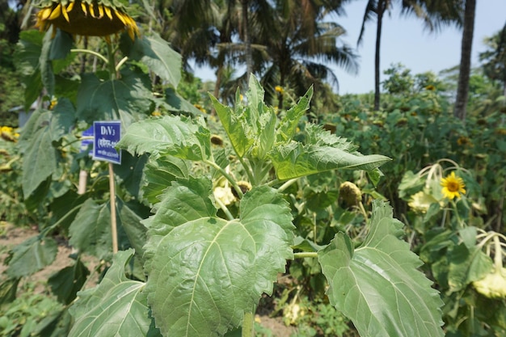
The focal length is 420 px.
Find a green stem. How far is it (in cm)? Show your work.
Location: (58, 221)
Opposite edges: (39, 236), (82, 204)
Apparent span = √((82 - 39)² + (236 - 204)²) = 54 px
Physical span ≈ 16.0 cm
Distance = focal length · physical span / apparent span = 420 · 16.0 / 54 = 124.4 cm
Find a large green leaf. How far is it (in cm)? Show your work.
Location: (318, 160)
Opposite edges: (271, 158), (389, 160)
Apparent span = √((389 - 271)² + (160 - 158)²) = 118 px
Physical span ≈ 18.4 cm
Distance = focal length · physical span / apparent span = 420 · 18.4 / 118 = 65.5 cm
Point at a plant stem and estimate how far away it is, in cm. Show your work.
Location: (225, 176)
Opposite edges: (207, 159), (242, 197)
Apparent span = √((242 - 207)² + (197 - 159)²) = 52 px
Physical span ≈ 9.3 cm
Distance = focal length · physical span / apparent span = 420 · 9.3 / 52 = 75.1 cm
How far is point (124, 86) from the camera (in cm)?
123.3
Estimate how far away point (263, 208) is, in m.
0.639
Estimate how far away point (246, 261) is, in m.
0.585
